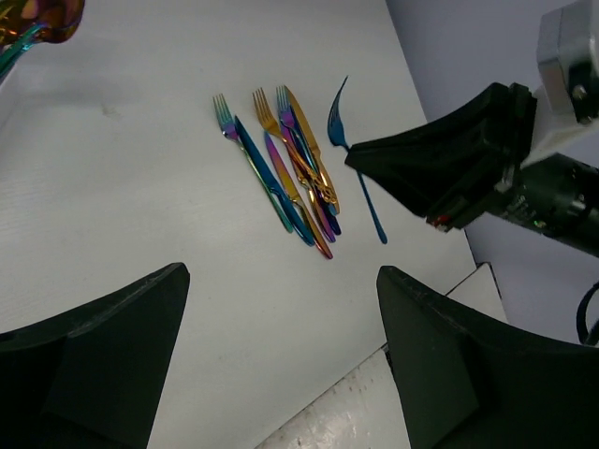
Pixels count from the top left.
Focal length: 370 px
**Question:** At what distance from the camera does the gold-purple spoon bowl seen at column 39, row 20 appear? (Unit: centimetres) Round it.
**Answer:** About 28 cm

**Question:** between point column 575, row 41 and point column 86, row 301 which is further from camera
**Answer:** Point column 86, row 301

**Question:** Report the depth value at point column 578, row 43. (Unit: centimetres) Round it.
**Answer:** About 16 cm

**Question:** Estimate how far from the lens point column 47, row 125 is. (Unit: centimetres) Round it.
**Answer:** About 37 cm

